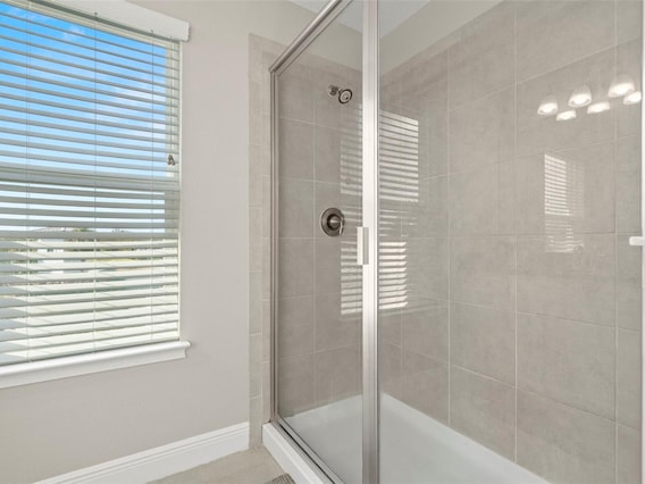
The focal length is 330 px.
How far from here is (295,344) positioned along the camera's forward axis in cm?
159

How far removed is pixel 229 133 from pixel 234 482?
159cm

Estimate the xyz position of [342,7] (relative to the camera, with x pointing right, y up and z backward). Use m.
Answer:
(0.07, 0.91, -1.29)

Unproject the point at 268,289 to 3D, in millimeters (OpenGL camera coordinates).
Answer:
(-288, -248, -1743)

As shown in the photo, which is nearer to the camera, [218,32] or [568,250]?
[568,250]

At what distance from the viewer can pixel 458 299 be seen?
1169 millimetres

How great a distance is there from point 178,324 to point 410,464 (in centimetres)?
110

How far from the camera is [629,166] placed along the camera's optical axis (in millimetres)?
760

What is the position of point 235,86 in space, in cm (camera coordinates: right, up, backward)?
(-44, 78, -165)

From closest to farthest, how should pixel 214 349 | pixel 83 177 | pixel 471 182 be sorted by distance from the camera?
pixel 471 182 < pixel 83 177 < pixel 214 349

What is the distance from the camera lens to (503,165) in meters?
1.05

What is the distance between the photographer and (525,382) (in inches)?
41.0

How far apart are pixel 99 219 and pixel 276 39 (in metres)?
1.28

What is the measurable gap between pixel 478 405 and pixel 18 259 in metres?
1.74

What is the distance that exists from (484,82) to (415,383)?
1.04 meters

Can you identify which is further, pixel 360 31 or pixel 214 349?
pixel 214 349

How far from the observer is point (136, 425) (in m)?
1.42

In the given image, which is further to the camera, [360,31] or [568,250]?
[360,31]

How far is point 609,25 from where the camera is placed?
799 mm

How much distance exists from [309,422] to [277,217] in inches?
38.8

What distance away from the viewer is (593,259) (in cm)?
85

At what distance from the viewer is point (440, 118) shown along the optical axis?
44.7 inches

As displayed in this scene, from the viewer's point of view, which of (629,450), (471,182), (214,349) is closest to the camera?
(629,450)
